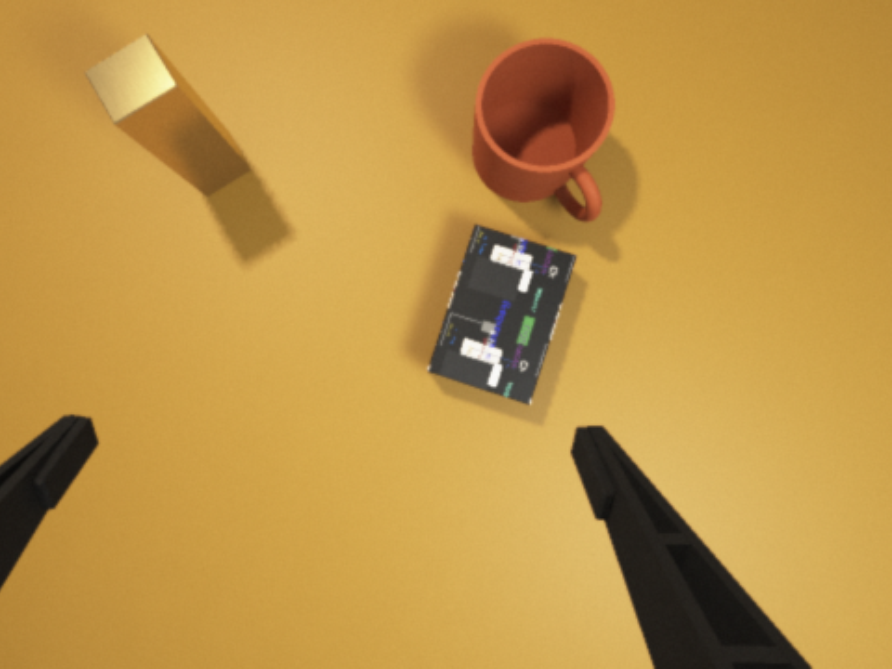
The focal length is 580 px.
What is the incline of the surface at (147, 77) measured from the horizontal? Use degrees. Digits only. 0
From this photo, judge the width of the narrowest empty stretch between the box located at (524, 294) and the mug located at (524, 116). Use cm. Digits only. 2.3
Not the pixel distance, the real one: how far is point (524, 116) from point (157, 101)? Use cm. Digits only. 25.5
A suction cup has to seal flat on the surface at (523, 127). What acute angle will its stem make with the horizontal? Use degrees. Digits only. 90
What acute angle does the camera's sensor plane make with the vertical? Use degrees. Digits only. 86
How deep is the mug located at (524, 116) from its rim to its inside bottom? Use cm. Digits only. 6.9
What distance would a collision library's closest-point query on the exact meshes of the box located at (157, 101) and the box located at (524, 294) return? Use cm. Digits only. 17.5
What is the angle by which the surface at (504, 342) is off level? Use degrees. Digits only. 0
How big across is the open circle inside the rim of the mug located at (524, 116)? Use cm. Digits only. 7.8
